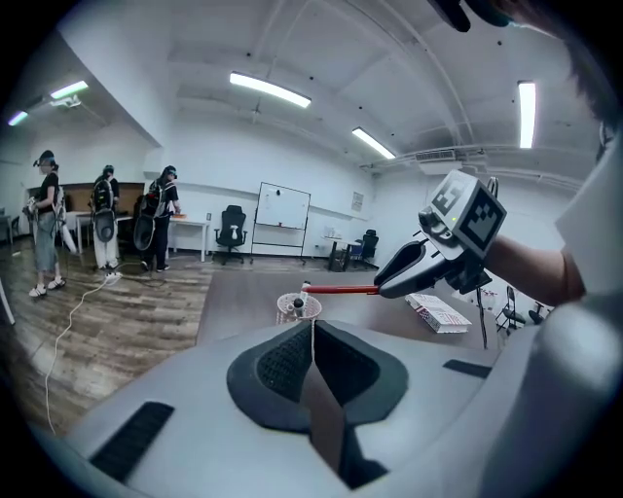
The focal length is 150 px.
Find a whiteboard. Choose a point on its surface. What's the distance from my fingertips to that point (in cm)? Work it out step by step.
Where the fingertips would meet: pixel (322, 315), depth ≈ 11.0 cm
Whiteboard: pixel (282, 206), depth ≈ 318.5 cm
Ahead = object depth - fingertip depth = 318.5 - 11.0 = 307.5 cm
Right of the fingertips ≈ -67.4 cm
Down from the fingertips ≈ -98.9 cm
Distance = √(ahead² + right² + down²) = √(307.5² + (-67.4)² + (-98.9)²) = 330.0 cm
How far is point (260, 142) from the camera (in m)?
2.733
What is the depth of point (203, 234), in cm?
232.7
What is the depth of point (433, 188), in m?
2.987
